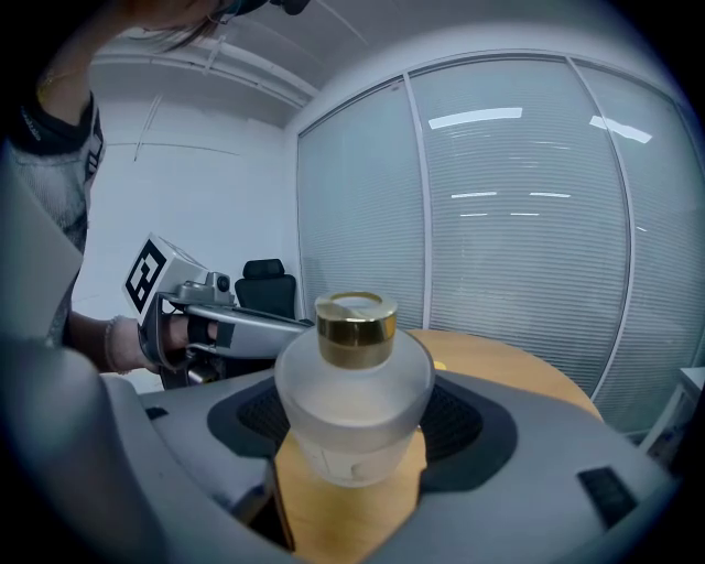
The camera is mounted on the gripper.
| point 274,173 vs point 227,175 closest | Point 227,175. |
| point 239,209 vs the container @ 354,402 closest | The container @ 354,402. |
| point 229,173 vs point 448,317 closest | Point 448,317. |
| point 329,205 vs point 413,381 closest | Point 413,381. |
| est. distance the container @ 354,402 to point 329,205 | 128.9 cm. |
